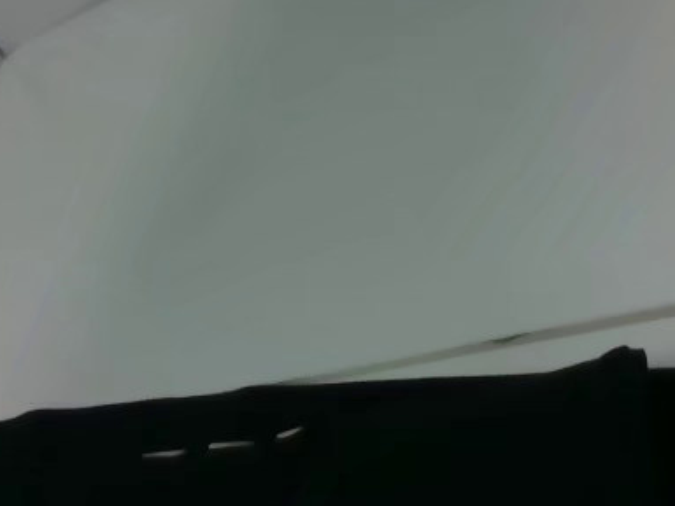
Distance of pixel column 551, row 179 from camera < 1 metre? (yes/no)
Yes
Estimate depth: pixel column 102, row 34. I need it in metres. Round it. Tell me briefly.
Looks like 1.04 metres.
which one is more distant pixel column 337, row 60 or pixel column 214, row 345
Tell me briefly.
That would be pixel column 337, row 60.
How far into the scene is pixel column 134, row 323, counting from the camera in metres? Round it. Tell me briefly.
It's roughly 0.61 metres from the lens.
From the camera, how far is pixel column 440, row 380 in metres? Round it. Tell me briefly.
Maybe 0.44 metres.
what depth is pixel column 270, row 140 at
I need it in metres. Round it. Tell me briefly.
About 0.68 metres.
